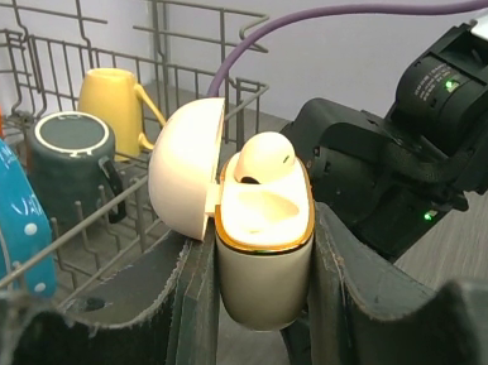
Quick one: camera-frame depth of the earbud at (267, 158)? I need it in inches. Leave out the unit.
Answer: 5
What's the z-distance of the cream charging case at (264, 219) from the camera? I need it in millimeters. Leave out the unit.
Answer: 108
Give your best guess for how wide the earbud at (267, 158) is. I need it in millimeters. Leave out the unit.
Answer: 13
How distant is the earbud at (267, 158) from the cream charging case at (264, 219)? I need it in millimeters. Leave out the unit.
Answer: 16
